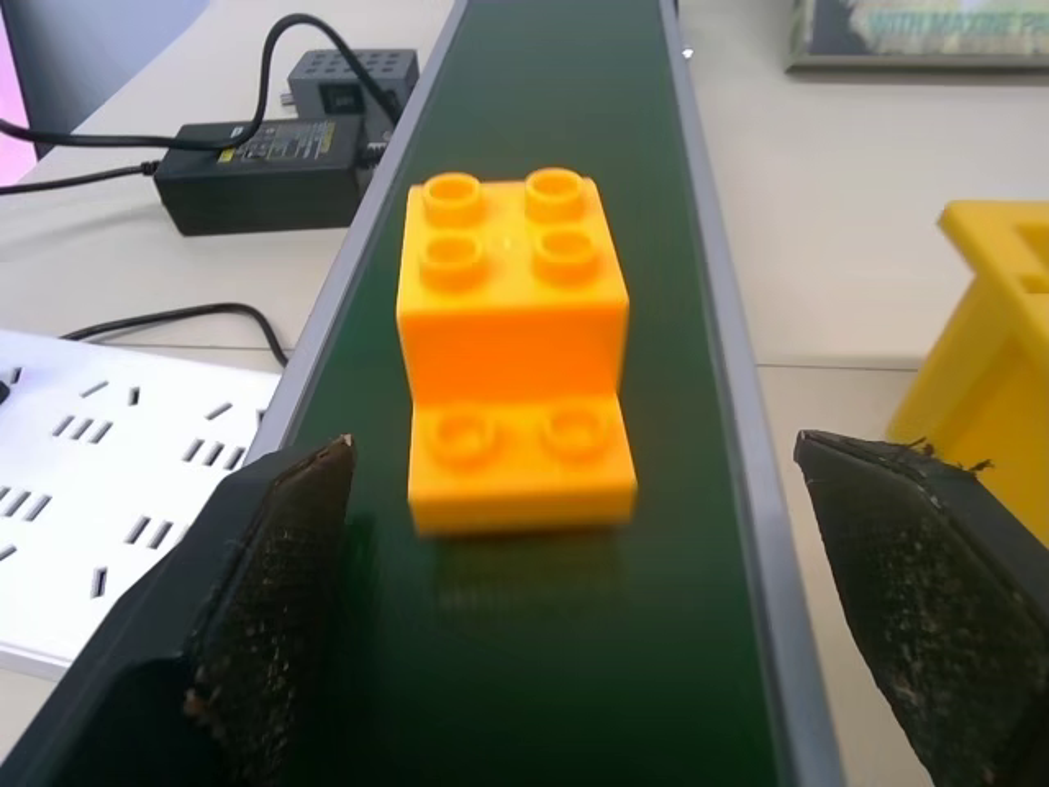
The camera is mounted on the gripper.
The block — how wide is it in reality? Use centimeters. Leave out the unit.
3.2
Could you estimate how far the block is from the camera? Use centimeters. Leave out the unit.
9.2
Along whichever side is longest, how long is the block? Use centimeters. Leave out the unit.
5.6
